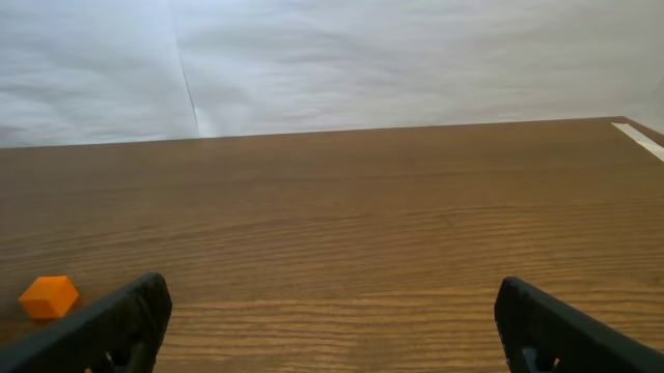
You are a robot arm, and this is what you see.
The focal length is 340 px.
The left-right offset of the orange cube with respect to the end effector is 25.3 cm left.
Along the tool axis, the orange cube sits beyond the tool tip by 13.8 cm.
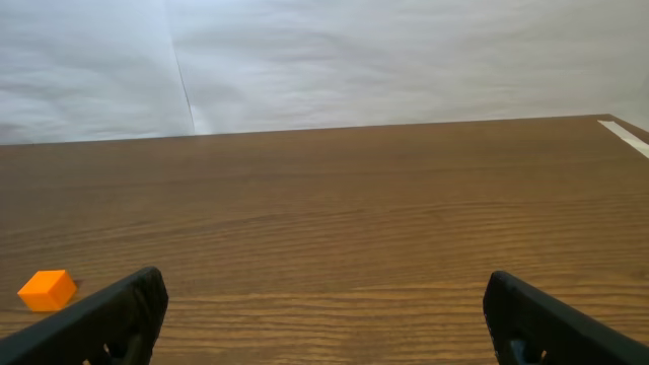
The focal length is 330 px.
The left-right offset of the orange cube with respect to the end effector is 25.2 cm left.
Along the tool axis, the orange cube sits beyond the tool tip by 13.7 cm.
